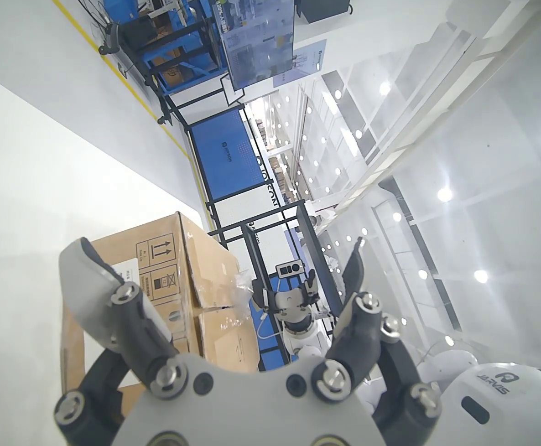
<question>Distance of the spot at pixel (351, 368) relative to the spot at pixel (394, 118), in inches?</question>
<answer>230.7 in</answer>
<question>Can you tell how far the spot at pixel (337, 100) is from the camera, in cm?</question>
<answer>532.8 cm</answer>
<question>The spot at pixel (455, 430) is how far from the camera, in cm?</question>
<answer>34.5 cm</answer>
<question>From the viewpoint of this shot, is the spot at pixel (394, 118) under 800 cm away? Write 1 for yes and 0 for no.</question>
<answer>1</answer>
